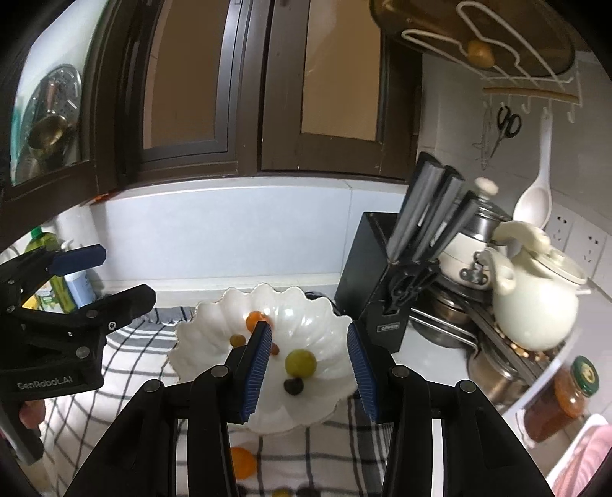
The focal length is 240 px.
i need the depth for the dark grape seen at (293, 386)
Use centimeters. Around 30.1 cm.
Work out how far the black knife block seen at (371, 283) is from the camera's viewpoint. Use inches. 12.6 in or so.
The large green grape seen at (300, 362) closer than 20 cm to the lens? no
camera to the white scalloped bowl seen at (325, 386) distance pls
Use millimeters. The white scalloped bowl seen at (325, 386) sits about 311 mm away.
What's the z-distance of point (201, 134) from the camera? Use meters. Estimated at 0.454 m.
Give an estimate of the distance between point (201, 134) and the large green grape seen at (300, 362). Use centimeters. About 52.5 cm apart.
